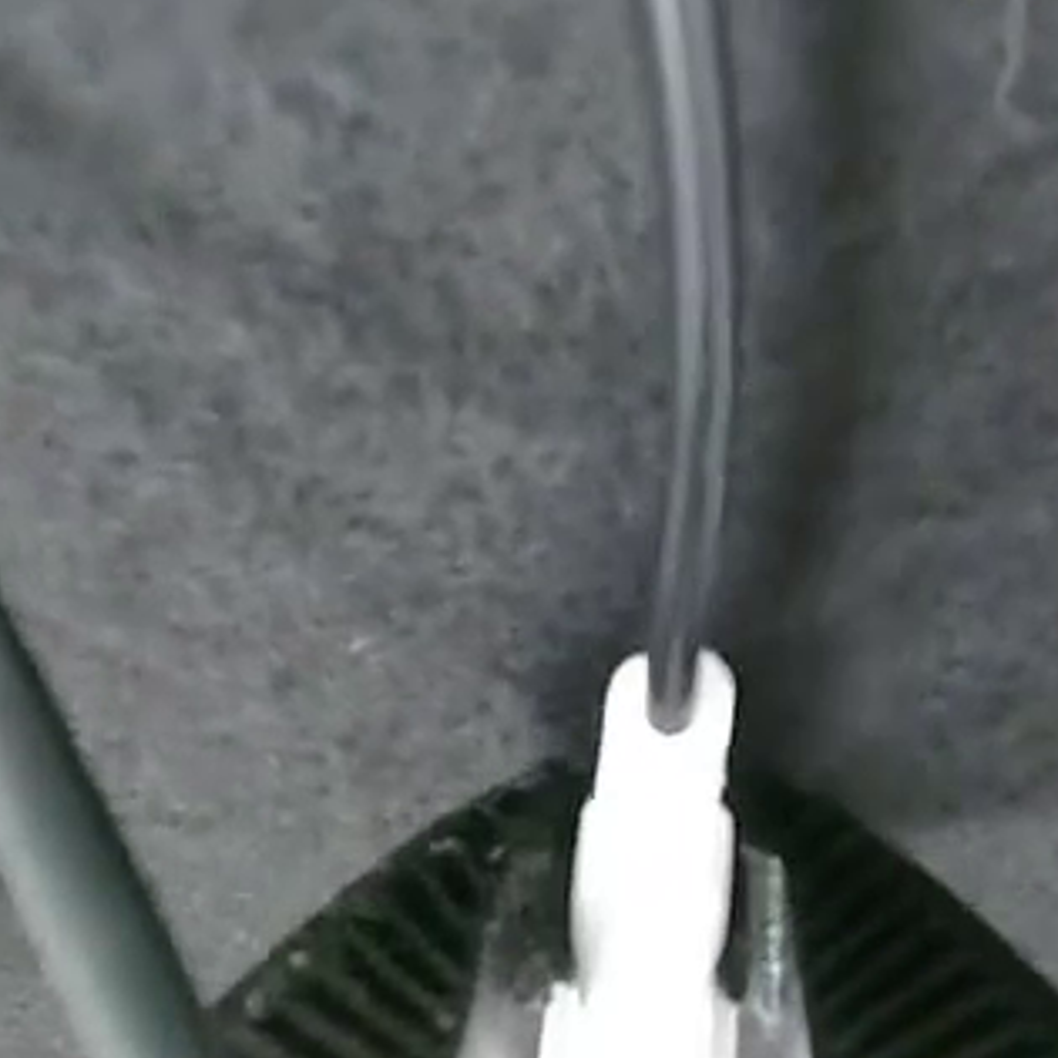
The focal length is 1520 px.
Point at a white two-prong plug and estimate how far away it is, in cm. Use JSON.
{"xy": [639, 905], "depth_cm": 11.2}
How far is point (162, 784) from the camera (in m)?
0.125
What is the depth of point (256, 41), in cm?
7.3
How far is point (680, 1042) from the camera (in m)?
0.119
